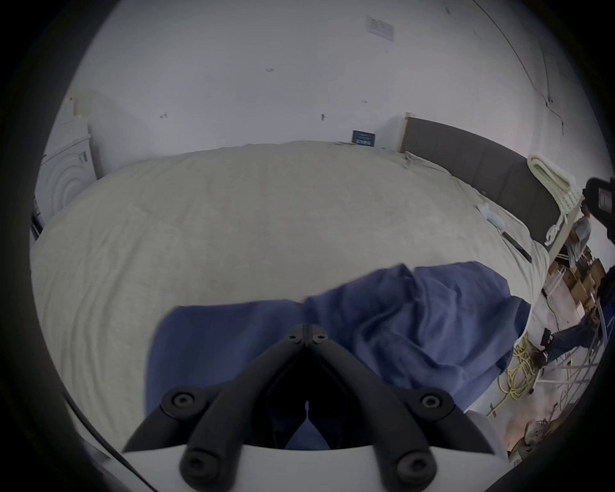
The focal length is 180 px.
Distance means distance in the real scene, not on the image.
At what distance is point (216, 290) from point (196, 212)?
0.594 ft

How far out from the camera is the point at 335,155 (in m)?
0.696

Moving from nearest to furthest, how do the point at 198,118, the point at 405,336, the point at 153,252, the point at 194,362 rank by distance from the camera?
1. the point at 194,362
2. the point at 405,336
3. the point at 153,252
4. the point at 198,118

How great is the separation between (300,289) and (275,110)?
107.4 cm

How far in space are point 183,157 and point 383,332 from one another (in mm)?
970

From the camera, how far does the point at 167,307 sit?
14.6 cm

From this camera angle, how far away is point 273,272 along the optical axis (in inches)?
7.98

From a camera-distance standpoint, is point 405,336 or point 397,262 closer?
point 405,336

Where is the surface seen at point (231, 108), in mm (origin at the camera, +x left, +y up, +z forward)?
(431, 782, 772)

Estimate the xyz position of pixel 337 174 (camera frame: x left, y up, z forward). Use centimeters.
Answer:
(-8.3, 20.6, 48.8)

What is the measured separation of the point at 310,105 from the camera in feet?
2.849

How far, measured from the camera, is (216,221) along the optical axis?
265 mm

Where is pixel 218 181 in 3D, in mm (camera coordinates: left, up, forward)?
(219, 158, 391)

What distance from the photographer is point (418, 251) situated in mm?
257

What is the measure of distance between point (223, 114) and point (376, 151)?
2.975 ft

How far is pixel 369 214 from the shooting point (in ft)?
1.076

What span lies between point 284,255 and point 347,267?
0.080m

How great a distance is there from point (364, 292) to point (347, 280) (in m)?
0.032

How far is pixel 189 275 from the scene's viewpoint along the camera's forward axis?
0.182m

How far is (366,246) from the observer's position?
25.4 centimetres

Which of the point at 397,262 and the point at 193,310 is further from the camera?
the point at 397,262

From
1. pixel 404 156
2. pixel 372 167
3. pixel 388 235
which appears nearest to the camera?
pixel 388 235

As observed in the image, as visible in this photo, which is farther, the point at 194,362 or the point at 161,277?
the point at 161,277
